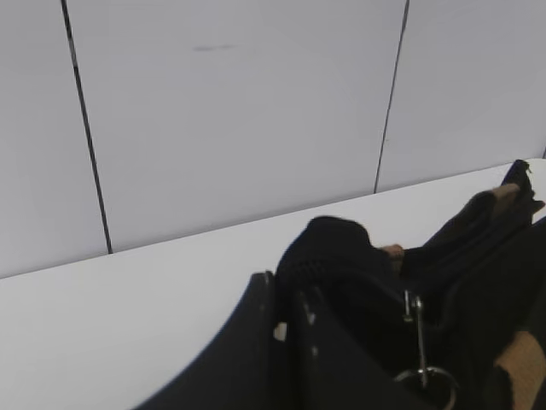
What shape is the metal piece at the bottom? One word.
Ring
Range to the point at column 177, row 307?
441 mm.
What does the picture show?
A crumpled black fabric item with a metal ring and some tan patches lies on a white surface in front of a pale grey panelled wall.
What's the distance from my viewpoint to the point at column 449, row 190?
694 mm.
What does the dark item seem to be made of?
It seems to be made of black fabric.
How far is the point at column 295, row 321 away from the point at column 449, row 190?
663 mm.
